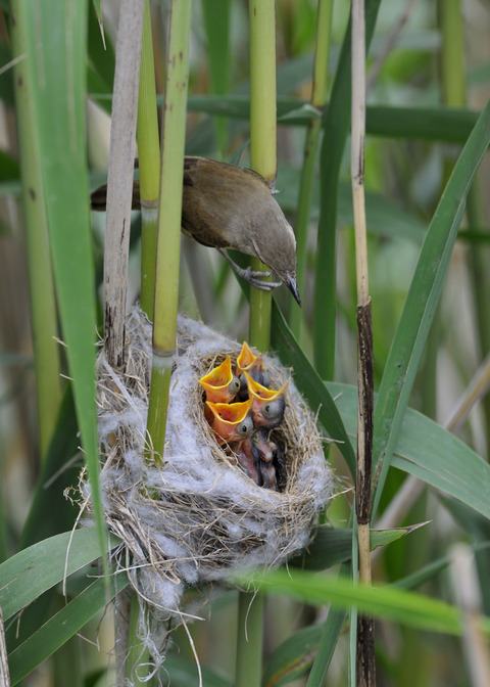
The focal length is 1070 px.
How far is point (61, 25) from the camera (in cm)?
38.2
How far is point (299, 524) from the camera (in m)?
0.544
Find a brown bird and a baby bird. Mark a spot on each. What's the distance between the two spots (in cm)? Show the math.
Brown bird: at (234, 218), depth ≈ 65.9 cm
Baby bird: at (265, 404), depth ≈ 62.1 cm
Gap across the image ≈ 11.4 cm
Depth gap = 65.9 − 62.1 = 3.8 cm
Distance = √(gap across the image² + depth gap²) = √(11.4² + 3.8²) = 12.0 cm
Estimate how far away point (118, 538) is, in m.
0.511
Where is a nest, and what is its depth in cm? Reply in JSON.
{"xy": [198, 474], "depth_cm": 54.7}
